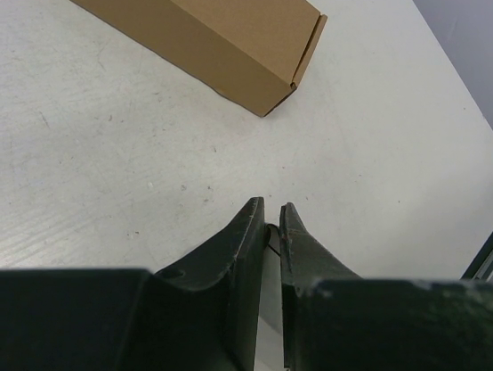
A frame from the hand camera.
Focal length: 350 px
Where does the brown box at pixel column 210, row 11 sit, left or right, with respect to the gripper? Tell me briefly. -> Left, no doubt.
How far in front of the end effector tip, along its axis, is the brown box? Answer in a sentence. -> I'd say 14.3 centimetres.
